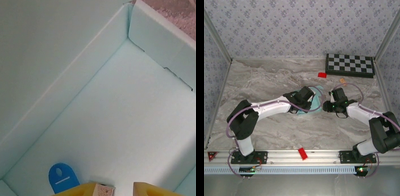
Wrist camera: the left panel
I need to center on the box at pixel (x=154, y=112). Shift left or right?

right

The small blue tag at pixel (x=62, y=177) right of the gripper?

nope

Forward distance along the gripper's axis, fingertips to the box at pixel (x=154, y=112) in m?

0.079

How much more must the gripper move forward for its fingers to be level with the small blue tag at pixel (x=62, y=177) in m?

0.051

